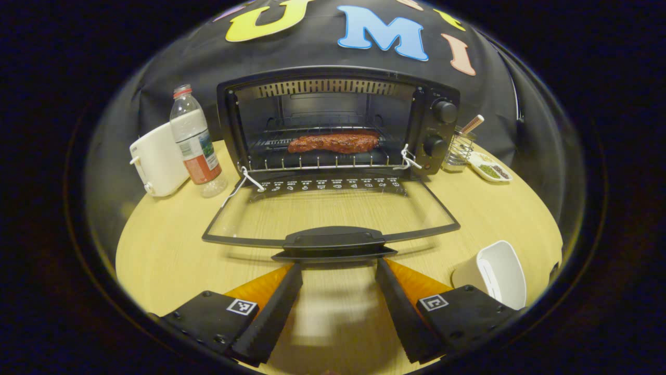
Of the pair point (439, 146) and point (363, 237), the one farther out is point (439, 146).
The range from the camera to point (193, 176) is 21.5 cm.
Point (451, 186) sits 27.0 cm from the camera.
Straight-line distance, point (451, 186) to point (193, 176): 48.2 cm.
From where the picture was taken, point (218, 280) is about 13.4 cm away.
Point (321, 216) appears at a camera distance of 21.8 cm.
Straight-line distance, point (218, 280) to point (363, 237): 18.0 cm.
